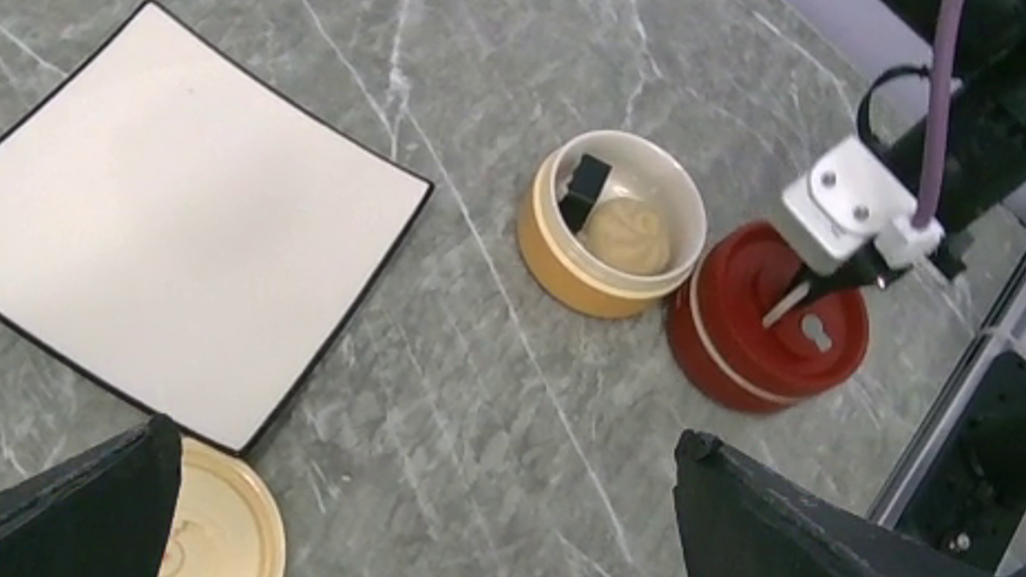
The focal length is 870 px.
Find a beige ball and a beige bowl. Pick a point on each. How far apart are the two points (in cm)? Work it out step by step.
Beige ball: at (626, 233), depth ≈ 54.4 cm
Beige bowl: at (646, 177), depth ≈ 57.6 cm
Offset in the image plane ≈ 4.5 cm
Depth offset = 57.6 - 54.4 = 3.2 cm
Distance = √(offset in the image plane² + depth offset²) = √(4.5² + 3.2²) = 5.5 cm
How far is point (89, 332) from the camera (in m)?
0.450
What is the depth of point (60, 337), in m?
0.444
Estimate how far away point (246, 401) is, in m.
0.454
